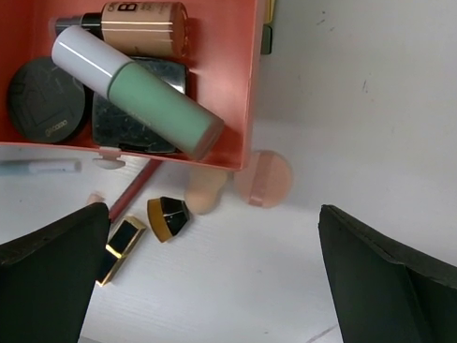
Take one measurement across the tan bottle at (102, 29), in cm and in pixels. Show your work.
Actual span: about 9.3 cm
Endpoints: (55, 29), (186, 29)
Apparent span = 186 - 55 = 131 px
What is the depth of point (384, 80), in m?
0.390
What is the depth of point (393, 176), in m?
0.380
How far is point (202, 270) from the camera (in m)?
0.393
